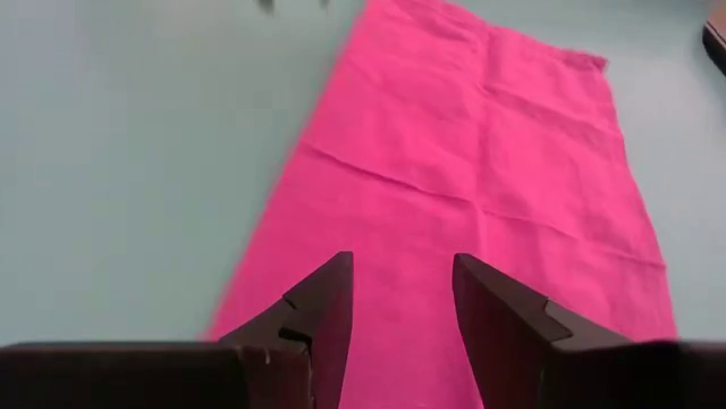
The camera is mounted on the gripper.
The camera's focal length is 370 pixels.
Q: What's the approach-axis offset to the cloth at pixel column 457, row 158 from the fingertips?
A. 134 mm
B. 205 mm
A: A.
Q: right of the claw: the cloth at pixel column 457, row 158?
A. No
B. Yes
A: B.
